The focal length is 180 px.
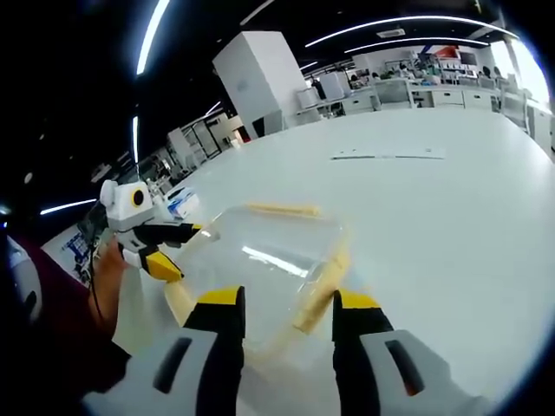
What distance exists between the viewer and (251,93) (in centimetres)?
274.2

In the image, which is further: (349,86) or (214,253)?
(349,86)

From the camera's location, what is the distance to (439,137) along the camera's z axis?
1.135 feet

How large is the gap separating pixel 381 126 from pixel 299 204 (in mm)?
490

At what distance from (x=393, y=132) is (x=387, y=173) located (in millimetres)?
277

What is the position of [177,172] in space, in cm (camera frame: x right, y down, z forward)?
(-359.1, -127.7, 501.7)

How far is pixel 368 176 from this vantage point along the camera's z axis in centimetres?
34.0

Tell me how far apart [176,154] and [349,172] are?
6.34 m

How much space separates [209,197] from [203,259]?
0.51 meters

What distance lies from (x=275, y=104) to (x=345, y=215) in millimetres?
2994

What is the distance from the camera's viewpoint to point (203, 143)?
5.51m

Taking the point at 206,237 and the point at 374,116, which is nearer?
the point at 206,237

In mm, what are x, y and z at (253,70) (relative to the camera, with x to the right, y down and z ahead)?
(-600, -2389, 2387)

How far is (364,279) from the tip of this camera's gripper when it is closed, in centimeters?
9.1

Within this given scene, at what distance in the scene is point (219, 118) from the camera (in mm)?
5301

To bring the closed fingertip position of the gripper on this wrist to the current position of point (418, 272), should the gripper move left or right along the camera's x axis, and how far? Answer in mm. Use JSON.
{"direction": "right", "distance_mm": 127}

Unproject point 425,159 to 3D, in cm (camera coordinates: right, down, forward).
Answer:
(29.1, -11.3, 30.2)

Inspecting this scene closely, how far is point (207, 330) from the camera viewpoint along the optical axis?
0.206 ft

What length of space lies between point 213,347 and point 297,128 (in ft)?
3.99

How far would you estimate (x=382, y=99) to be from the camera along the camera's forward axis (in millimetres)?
1683

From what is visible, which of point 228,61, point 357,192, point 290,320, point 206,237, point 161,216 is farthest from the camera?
point 228,61

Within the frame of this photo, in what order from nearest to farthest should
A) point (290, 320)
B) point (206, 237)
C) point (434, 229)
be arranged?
point (290, 320), point (434, 229), point (206, 237)

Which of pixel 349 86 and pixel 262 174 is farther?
pixel 349 86

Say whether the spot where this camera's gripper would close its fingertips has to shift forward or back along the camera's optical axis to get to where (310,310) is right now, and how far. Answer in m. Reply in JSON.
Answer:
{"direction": "back", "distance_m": 0.024}

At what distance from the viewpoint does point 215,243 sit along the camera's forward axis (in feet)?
0.74

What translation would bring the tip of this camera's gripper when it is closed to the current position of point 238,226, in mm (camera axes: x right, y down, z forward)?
(-78, -36, 104)

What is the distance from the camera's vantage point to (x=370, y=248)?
20.9cm
